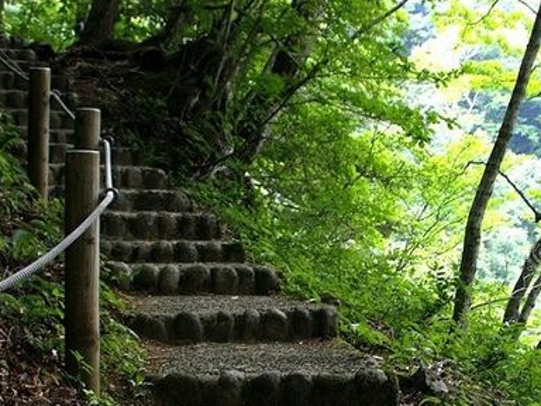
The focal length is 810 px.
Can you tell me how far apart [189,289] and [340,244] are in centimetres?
365

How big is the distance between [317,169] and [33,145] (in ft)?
13.5

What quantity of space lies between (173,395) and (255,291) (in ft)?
6.83

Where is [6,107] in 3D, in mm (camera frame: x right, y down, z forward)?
(-2588, -939, 8723)

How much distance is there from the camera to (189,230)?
7555 millimetres

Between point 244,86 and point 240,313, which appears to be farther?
point 244,86

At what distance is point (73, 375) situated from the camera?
4.14 metres

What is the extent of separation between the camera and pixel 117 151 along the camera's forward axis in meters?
8.74

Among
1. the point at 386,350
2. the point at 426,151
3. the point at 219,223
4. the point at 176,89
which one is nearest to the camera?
the point at 386,350

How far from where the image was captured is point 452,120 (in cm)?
917

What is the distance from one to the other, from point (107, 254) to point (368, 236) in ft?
15.2

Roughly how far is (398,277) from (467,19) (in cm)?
490

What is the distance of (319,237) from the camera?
9.47 meters

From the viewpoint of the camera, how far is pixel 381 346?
527 centimetres

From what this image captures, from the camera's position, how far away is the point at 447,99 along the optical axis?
1663 centimetres

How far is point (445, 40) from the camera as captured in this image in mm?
13978

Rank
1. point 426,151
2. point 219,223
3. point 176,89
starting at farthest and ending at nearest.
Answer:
point 426,151 > point 176,89 > point 219,223

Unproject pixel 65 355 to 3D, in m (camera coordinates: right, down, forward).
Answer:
(-1.00, 0.77, 4.22)

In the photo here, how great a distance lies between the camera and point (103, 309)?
5.46m

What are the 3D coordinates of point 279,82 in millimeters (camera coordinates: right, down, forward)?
(127, -1254, 8625)

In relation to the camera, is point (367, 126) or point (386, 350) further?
point (367, 126)

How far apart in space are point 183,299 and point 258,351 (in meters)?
1.15

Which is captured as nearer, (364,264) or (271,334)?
(271,334)
